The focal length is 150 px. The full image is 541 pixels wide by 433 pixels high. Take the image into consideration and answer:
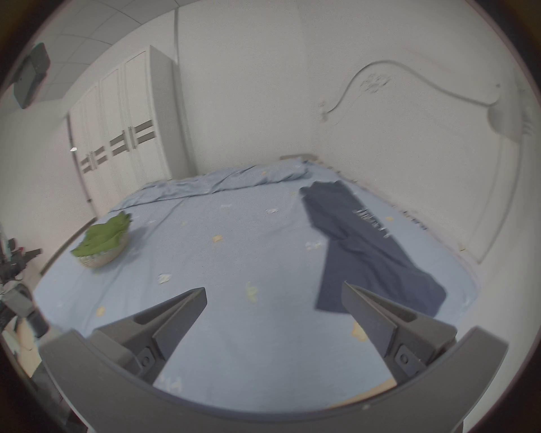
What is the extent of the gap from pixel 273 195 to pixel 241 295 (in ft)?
1.693

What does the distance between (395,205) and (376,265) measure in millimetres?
426

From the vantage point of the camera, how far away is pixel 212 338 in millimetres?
201

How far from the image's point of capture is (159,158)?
120.3 centimetres

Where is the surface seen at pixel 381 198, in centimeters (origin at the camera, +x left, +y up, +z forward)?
(-53.1, 8.7, 58.5)

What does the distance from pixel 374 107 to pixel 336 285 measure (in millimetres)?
809

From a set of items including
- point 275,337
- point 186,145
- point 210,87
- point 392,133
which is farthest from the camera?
point 186,145

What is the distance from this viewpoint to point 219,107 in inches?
56.08

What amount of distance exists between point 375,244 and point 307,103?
72.27 inches

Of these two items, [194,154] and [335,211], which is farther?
[194,154]

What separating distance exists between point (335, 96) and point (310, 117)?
2.471ft

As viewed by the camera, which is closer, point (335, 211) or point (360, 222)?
point (360, 222)

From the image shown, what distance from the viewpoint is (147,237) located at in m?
0.487

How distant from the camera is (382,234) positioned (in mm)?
370

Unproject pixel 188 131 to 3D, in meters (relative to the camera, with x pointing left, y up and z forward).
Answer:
(1.015, 1.060, 1.517)

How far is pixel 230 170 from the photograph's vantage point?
3.315 ft

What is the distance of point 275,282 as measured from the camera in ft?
0.993

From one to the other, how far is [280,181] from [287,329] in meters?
0.793

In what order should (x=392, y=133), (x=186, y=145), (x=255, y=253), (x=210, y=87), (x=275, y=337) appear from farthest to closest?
(x=186, y=145), (x=210, y=87), (x=392, y=133), (x=255, y=253), (x=275, y=337)

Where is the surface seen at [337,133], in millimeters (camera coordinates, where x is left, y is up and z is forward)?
(-495, 615, 930)

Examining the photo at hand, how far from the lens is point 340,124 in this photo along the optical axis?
33.75 inches

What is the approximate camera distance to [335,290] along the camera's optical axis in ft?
0.858

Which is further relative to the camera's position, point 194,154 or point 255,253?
point 194,154
